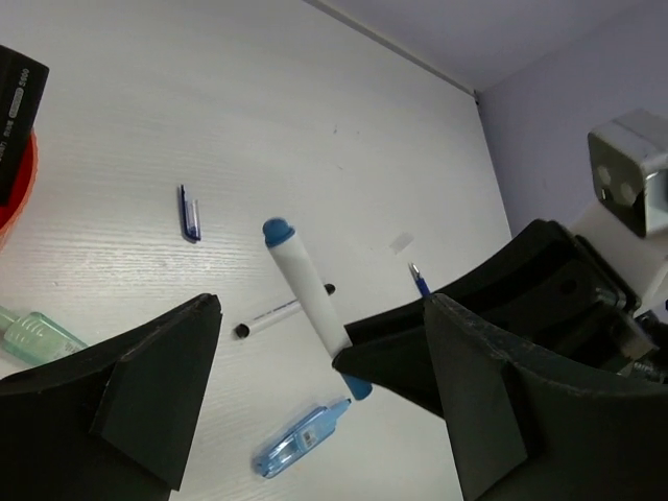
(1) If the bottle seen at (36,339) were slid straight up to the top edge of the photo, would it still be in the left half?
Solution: Yes.
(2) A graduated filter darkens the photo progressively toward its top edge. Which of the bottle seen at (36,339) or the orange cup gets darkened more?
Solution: The orange cup.
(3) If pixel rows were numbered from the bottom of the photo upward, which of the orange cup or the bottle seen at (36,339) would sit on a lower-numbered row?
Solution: The bottle.
